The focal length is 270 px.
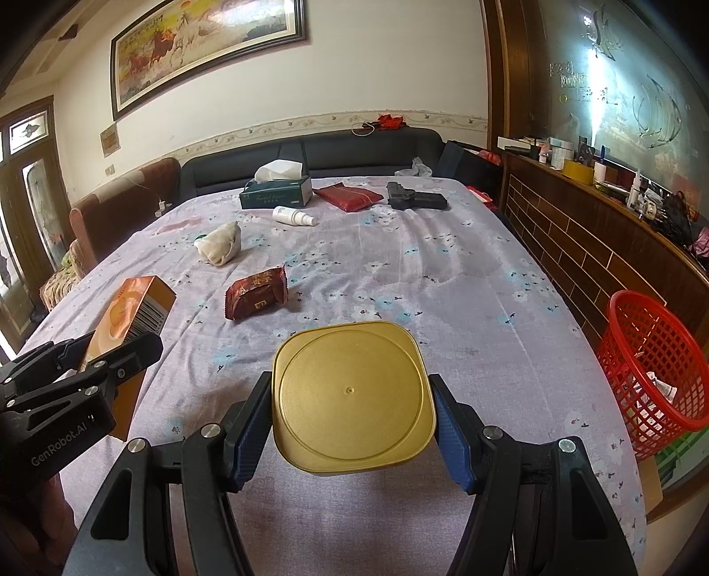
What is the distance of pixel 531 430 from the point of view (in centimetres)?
14.8

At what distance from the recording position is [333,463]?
3.27 inches

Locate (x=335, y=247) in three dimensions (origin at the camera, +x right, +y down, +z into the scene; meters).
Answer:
(-0.021, -0.081, 0.375)

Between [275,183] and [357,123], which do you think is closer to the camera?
[275,183]

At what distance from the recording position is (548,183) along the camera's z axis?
0.65m

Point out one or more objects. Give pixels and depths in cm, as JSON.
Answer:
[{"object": "gold tin", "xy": [352, 395], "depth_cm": 9.8}]

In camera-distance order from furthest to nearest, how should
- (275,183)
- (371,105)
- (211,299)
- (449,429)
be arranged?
(371,105)
(275,183)
(211,299)
(449,429)

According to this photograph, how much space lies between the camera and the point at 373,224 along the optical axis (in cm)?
42.7

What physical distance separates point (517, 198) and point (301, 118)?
1.40 metres

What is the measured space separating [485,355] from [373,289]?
135mm

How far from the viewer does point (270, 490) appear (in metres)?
0.14

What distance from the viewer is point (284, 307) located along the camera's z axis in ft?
0.91

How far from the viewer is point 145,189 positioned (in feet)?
4.36

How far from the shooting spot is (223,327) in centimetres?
25.8

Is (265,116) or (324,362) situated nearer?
(324,362)

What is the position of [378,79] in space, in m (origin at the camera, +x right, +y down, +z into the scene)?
(0.180, -1.423, 1.257)

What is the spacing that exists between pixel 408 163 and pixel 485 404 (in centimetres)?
149.1

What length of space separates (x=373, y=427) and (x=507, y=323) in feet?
0.68
